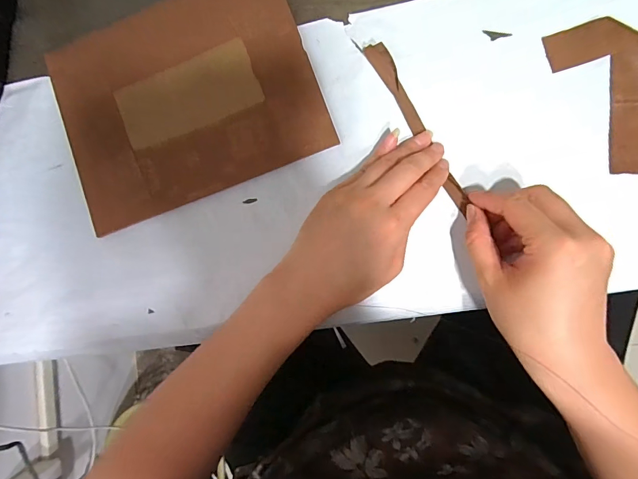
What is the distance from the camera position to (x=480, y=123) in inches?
12.73

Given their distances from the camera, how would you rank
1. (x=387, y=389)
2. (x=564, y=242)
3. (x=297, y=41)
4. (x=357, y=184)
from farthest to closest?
(x=387, y=389) > (x=297, y=41) > (x=357, y=184) > (x=564, y=242)

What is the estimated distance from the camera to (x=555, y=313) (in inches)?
9.87

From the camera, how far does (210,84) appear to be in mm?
344

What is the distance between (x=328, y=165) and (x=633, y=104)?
0.782ft

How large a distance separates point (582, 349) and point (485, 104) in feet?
0.64

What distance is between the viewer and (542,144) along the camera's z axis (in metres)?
0.32

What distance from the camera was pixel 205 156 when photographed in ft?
1.12

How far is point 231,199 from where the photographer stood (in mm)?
341

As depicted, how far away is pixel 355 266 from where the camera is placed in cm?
27.5

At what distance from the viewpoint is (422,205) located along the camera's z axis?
28.4cm

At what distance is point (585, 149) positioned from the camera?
1.023 feet

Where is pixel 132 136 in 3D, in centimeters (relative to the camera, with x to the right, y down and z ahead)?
(-17.1, -9.5, 34.9)

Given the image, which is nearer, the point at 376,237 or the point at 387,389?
the point at 376,237

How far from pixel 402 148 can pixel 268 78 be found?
13.2 centimetres

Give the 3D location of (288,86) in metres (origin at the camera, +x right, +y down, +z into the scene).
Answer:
(-0.027, -0.134, 0.335)

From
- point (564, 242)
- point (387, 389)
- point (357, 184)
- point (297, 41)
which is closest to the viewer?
point (564, 242)

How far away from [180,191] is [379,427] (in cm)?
27.1

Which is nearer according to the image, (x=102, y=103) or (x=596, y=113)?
(x=596, y=113)

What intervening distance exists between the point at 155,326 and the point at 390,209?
23.3 cm

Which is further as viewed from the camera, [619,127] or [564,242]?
[619,127]

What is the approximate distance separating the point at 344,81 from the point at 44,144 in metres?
0.28

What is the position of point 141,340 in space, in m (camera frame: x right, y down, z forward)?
(-0.160, 0.090, 0.352)
